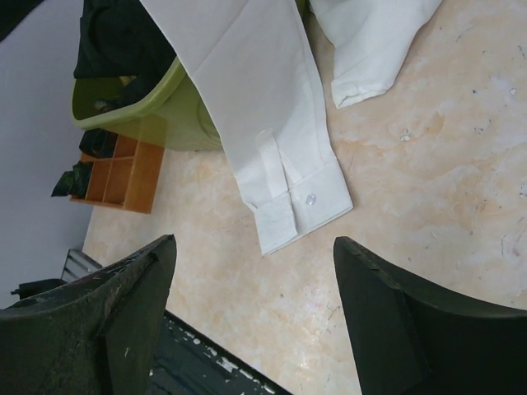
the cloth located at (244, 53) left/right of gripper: left
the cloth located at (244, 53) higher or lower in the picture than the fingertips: higher
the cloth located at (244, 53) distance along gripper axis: 199 mm
